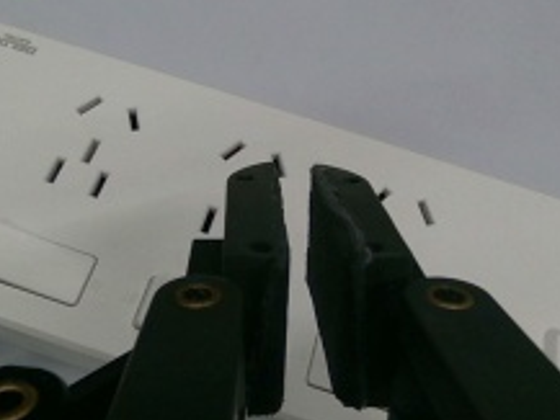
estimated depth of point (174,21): 21.3 centimeters
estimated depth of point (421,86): 21.6 centimeters
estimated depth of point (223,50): 21.1 centimeters
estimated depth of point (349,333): 8.4 centimeters
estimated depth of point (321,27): 22.3 centimeters
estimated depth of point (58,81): 16.4 centimeters
